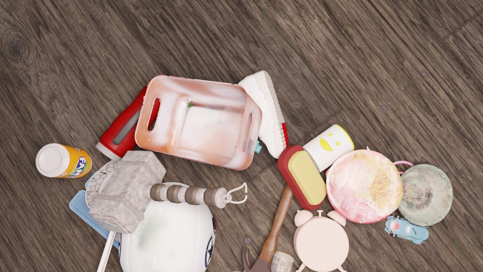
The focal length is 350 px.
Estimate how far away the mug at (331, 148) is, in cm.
89.0
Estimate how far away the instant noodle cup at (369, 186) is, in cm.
87.3
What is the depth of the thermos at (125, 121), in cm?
88.9
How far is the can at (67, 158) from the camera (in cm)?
85.7
